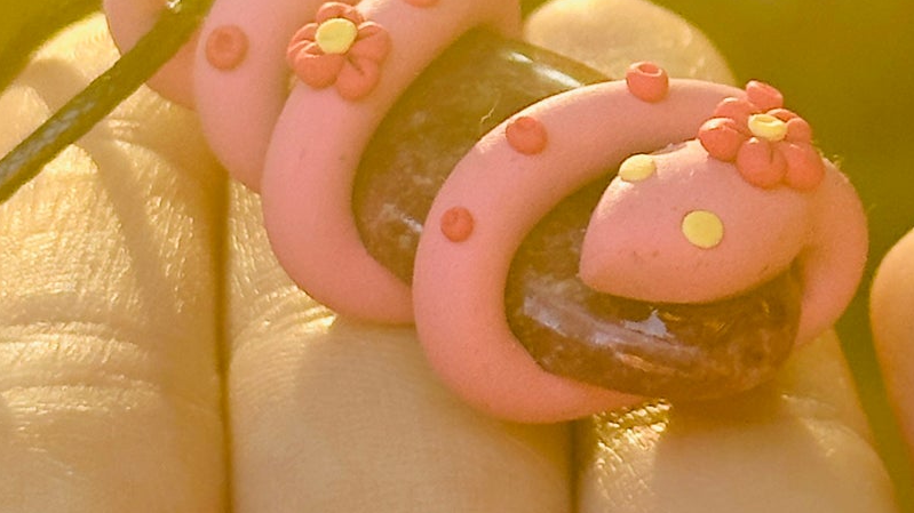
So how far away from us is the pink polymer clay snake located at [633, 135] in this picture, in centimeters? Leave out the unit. 13.6
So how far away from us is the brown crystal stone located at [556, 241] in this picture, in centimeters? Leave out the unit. 13.4
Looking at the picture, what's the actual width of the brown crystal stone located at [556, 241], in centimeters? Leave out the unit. 1.3
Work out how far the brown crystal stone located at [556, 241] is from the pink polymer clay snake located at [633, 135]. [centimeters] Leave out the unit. 0.7
